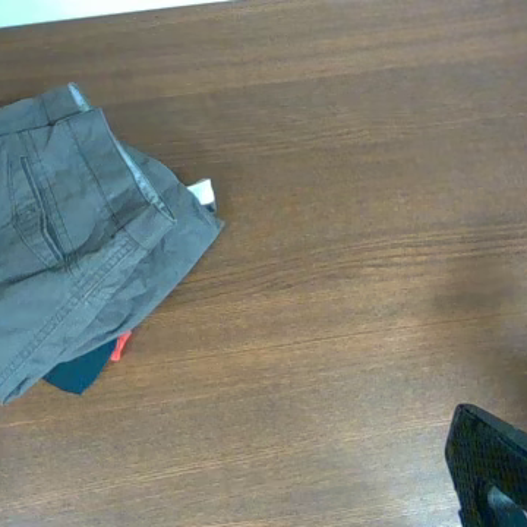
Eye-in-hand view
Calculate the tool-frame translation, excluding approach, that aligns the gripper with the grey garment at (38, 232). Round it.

Move the gripper 17 cm left and 9 cm down.

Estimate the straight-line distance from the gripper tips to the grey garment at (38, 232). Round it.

39 cm in a straight line.

